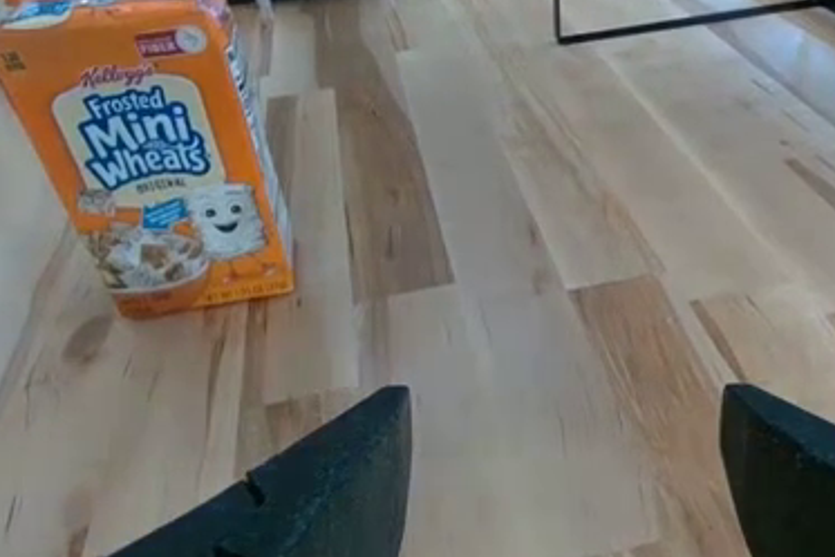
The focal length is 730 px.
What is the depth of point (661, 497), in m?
0.224
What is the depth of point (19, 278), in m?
0.338
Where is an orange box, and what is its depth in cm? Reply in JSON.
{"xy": [117, 57], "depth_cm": 24.3}
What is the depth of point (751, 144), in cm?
39.0
